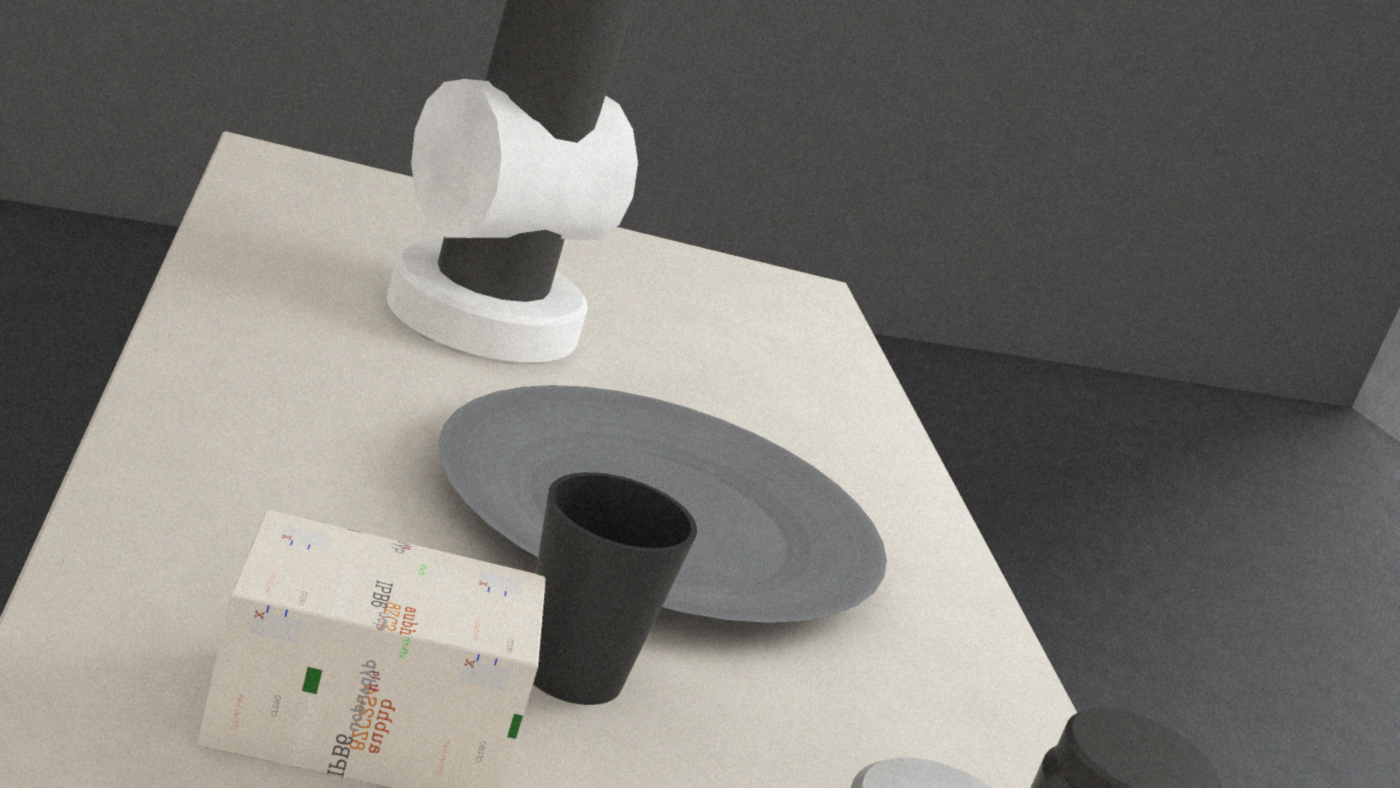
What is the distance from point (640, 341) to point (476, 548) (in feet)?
1.222

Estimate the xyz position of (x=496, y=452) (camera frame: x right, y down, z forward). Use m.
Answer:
(-0.117, 0.034, 1.011)

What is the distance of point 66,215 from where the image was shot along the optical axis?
325.6 cm

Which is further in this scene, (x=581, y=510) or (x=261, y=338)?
(x=261, y=338)

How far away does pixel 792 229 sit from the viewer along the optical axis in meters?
3.812

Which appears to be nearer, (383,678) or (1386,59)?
(383,678)

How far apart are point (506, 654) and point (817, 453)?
1.652 ft

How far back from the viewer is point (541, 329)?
1.158 meters

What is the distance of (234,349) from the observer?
1.060m

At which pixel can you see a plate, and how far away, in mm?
[710, 464], 1093 mm

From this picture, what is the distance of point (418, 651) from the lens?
698mm

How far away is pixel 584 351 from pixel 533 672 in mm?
537

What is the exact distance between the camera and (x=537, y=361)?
3.835 ft

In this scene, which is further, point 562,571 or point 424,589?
point 562,571

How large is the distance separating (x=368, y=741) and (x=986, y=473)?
2.803 m

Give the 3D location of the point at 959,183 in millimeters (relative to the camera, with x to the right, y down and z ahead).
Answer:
(576, -467, 3898)

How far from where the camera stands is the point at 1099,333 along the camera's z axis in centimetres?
422.0

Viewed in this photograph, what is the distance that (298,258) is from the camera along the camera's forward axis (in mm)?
1223
